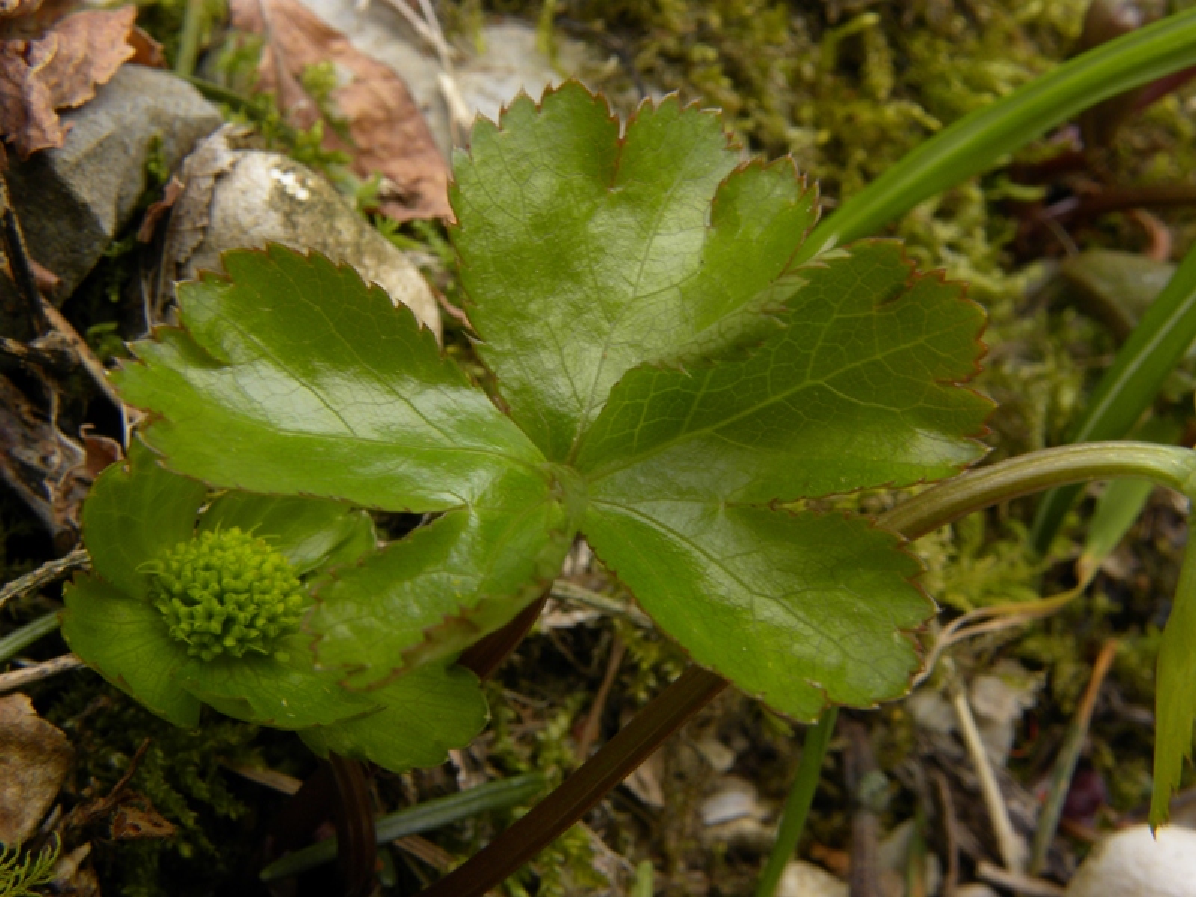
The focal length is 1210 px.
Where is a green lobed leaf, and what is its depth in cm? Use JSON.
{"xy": [775, 452], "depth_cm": 7.9}
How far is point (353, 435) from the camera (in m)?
0.077
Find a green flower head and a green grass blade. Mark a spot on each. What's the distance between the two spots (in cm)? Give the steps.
Green flower head: pixel (242, 616), depth ≈ 7.8 cm
Green grass blade: pixel (417, 821), depth ≈ 9.1 cm
Gap in the image plane ≈ 2.0 cm
Depth gap = 9.1 - 7.8 = 1.3 cm
Straight-line distance = √(gap in the image plane² + depth gap²) = √(2.0² + 1.3²) = 2.4 cm
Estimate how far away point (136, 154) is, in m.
0.104
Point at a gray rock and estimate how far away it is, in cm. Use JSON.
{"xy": [281, 217], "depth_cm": 10.2}
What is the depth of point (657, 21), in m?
0.138
